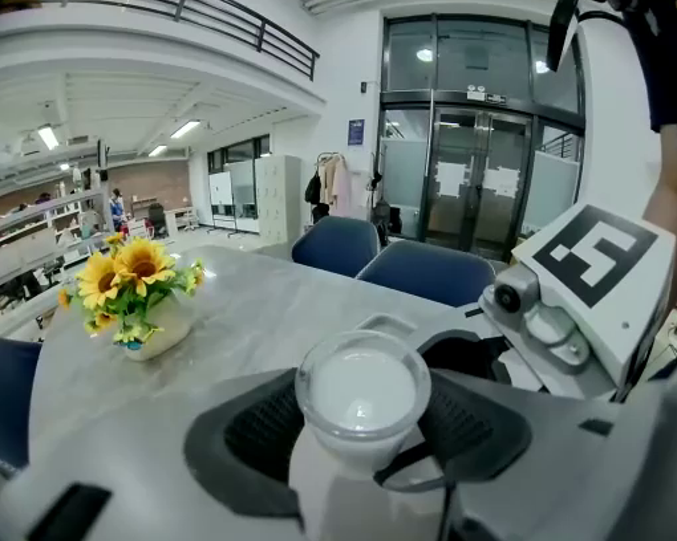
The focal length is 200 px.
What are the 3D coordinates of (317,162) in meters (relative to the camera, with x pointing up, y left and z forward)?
(1.922, 0.392, 3.343)

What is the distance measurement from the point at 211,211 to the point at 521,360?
23.273ft

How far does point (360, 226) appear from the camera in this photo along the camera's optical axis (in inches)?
33.63

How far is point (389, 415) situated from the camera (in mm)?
64

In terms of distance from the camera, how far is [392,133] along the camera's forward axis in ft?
10.376

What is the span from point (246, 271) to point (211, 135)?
6.334 m

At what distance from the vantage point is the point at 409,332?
293 mm

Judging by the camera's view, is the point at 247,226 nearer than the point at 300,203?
No

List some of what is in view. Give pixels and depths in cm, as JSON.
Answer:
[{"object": "cup", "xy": [363, 398], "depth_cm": 7.2}]

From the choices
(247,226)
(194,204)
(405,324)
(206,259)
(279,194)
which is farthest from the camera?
(194,204)

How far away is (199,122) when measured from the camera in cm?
299.1

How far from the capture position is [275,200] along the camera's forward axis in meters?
3.950

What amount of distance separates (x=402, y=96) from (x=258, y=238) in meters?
4.225

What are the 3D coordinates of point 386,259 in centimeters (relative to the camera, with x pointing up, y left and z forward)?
(3.3, -13.9, 56.6)

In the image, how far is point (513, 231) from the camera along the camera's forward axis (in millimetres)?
2686

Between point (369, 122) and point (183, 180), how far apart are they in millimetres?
6123

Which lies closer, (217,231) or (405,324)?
(405,324)

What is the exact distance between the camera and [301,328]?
13.46 inches
